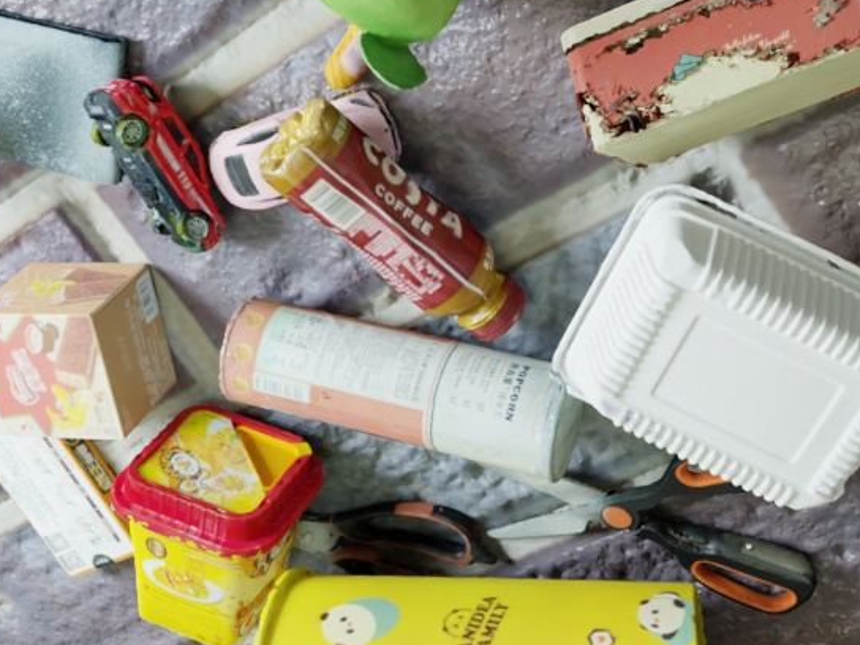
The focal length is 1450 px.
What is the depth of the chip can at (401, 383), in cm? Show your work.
Edge pixels: (224, 334), (576, 435)
Physical span parallel to the image plane ~ 22.2 cm
Span in the image = sqrt((576 - 224)**2 + (435 - 334)**2) = 366 px
Distance from the camera = focal length * physical span / span in the image = 1450 * 22.2 / 366 = 88.0 cm
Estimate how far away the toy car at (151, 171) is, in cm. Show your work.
Edge pixels: (108, 83), (215, 245)
Physical span parallel to the image plane ~ 11.9 cm
Span in the image = sqrt((215 - 108)**2 + (245 - 83)**2) = 194 px
Distance from the camera = focal length * physical span / span in the image = 1450 * 11.9 / 194 = 88.9 cm
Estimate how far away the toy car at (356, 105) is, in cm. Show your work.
Edge pixels: (214, 182), (393, 116)
Physical span parallel to the image plane ~ 11.4 cm
Span in the image = sqrt((393 - 214)**2 + (182 - 116)**2) = 191 px
Distance from the camera = focal length * physical span / span in the image = 1450 * 11.4 / 191 = 86.5 cm
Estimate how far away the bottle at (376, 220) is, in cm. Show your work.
Edge pixels: (280, 124), (512, 326)
Physical span parallel to the image plane ~ 17.6 cm
Span in the image = sqrt((512 - 280)**2 + (326 - 124)**2) = 308 px
Distance from the camera = focal length * physical span / span in the image = 1450 * 17.6 / 308 = 82.9 cm
